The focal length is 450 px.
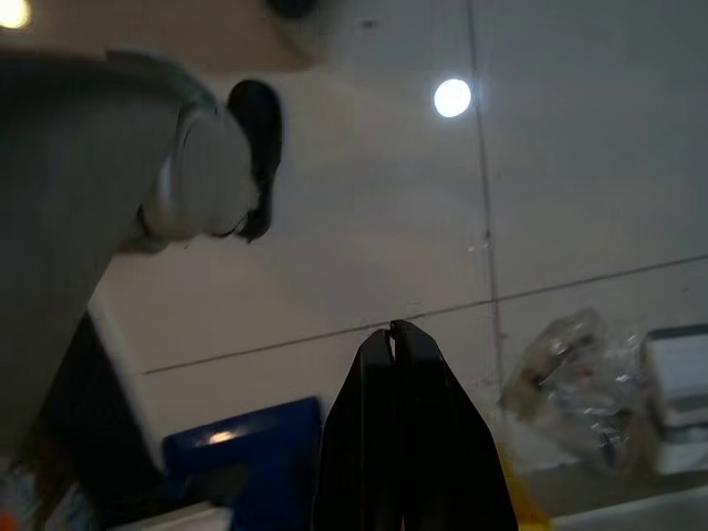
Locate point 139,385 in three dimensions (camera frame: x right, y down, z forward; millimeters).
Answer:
(-327, 195, 664)

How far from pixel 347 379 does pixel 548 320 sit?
0.672m

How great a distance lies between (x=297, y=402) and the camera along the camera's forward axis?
2.313ft

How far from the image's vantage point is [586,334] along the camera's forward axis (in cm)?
68.5

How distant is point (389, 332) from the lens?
0.101 metres

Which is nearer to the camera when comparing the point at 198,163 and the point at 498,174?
the point at 198,163

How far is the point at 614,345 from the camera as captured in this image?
2.258 ft

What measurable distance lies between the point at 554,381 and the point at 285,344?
418mm

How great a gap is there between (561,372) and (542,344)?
0.051 meters

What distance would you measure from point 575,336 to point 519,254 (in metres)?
0.166

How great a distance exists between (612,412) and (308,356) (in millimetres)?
483

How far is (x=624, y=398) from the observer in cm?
68.9

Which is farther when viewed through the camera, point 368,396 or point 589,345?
point 589,345

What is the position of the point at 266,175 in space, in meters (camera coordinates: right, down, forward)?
(-0.117, -0.105, 0.574)

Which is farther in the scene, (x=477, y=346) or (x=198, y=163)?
(x=477, y=346)

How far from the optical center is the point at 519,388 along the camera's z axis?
0.703 m

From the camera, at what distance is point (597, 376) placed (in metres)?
0.685

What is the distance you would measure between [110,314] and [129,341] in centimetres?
4.9

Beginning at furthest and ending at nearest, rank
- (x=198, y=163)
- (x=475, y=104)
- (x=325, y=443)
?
1. (x=475, y=104)
2. (x=198, y=163)
3. (x=325, y=443)

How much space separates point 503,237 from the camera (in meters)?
0.642

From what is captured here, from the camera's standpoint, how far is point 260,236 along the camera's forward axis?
2.006ft

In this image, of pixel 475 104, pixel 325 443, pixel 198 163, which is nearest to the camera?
pixel 325 443

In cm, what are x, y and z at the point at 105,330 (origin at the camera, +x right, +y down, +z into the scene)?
(-36.0, 10.6, 63.1)
